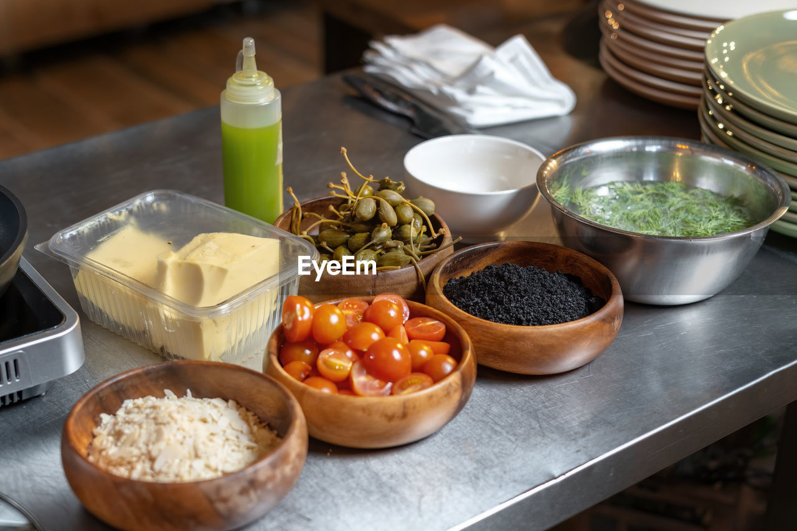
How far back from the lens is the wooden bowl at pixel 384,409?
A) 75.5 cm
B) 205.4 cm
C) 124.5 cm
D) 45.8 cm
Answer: A) 75.5 cm
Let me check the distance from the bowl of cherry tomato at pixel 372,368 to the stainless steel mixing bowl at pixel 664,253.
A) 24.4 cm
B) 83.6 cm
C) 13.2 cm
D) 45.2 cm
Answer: A) 24.4 cm
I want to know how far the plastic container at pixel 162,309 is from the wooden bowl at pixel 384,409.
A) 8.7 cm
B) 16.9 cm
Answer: B) 16.9 cm
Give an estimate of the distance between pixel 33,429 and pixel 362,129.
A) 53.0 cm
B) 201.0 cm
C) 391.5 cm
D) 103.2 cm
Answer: A) 53.0 cm
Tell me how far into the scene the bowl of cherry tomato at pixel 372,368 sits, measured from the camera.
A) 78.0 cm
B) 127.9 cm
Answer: A) 78.0 cm
